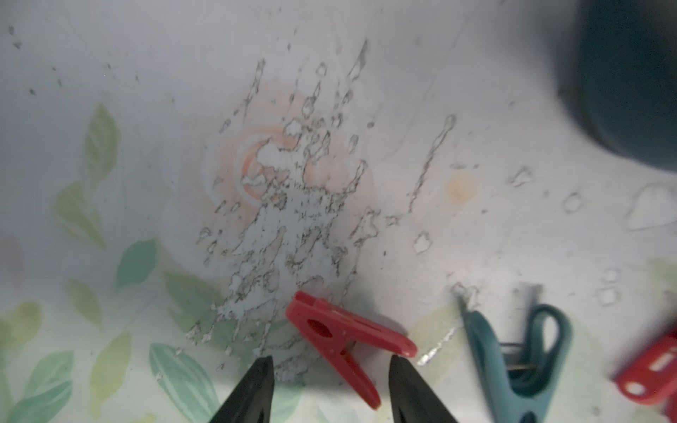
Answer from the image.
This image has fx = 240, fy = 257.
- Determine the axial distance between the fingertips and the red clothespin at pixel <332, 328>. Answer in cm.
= 0.7
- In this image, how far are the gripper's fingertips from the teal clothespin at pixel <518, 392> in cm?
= 7.6
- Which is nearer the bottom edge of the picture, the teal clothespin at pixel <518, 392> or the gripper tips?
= the teal clothespin at pixel <518, 392>
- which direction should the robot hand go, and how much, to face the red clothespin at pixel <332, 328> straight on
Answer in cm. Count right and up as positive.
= 0.0, 0.7
